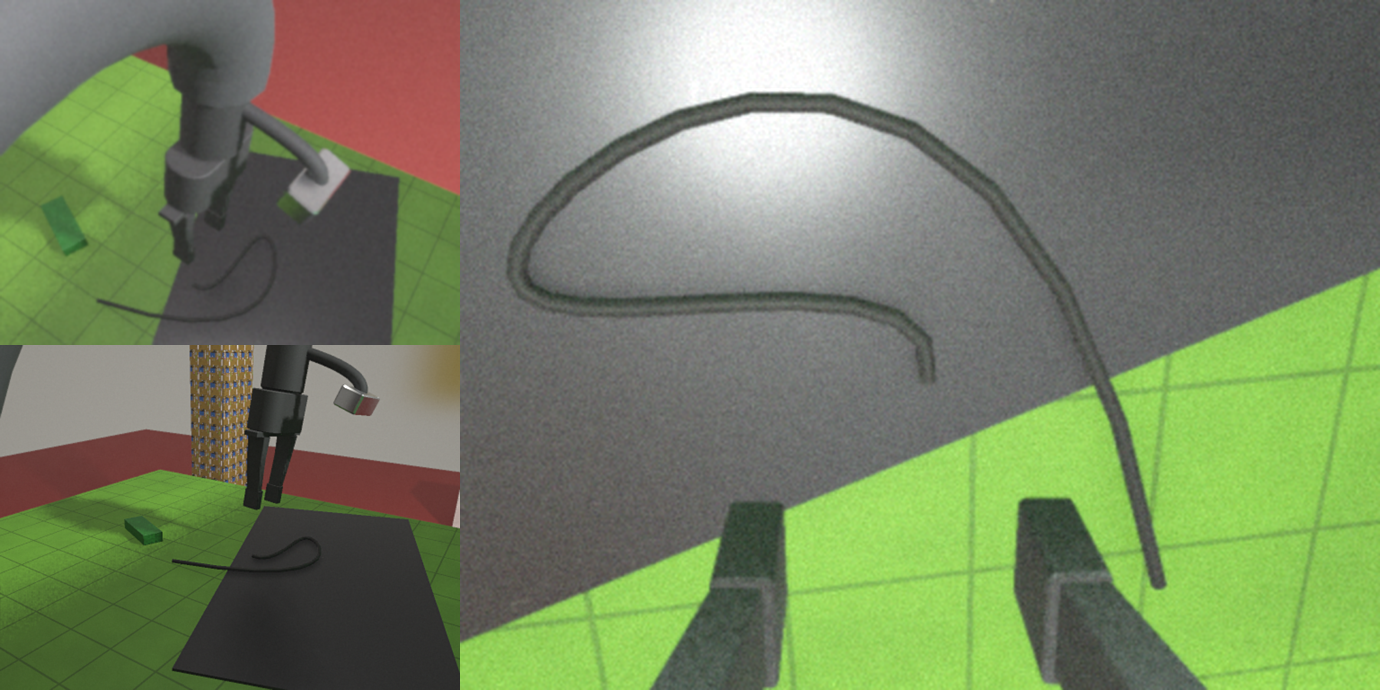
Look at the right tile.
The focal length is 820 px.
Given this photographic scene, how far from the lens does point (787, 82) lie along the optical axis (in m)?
0.184

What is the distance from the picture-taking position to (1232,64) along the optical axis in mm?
205

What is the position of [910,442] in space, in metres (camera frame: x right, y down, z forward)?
(-0.003, 0.027, 0.230)

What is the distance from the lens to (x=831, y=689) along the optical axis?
10.44 inches

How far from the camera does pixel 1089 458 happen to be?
9.79 inches

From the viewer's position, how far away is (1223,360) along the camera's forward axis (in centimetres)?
24.4

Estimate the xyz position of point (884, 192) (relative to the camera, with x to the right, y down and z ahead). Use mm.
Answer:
(-9, -37, 200)

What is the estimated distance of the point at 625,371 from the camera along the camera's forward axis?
8.06 inches

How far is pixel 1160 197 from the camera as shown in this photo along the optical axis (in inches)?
8.49

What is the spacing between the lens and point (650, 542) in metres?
0.227

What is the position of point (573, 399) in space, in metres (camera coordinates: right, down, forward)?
(-0.089, 0.014, 0.205)

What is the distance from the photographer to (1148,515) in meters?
0.252
